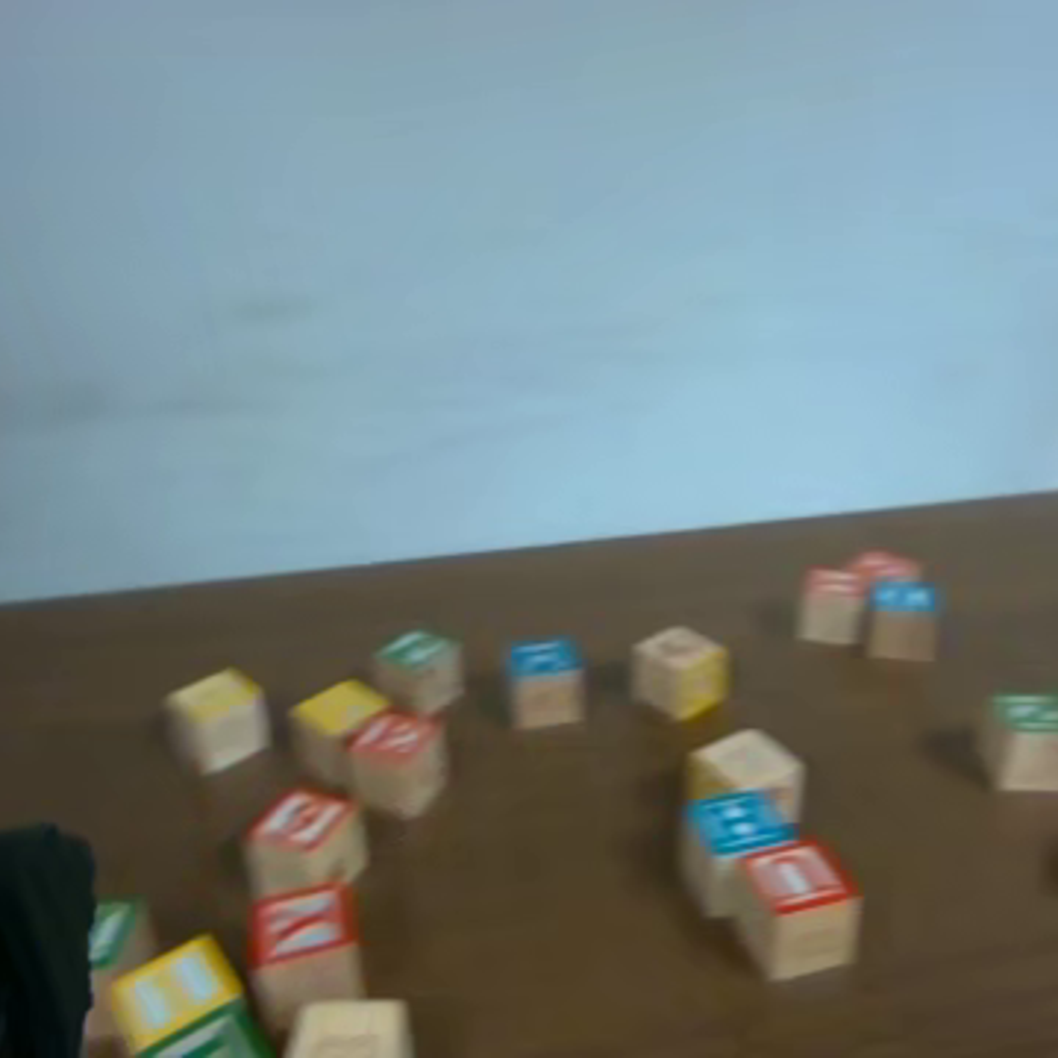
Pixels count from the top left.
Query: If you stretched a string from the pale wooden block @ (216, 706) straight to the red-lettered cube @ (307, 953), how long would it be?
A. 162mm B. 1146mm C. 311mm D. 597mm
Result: A
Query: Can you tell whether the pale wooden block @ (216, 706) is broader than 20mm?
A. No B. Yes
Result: B
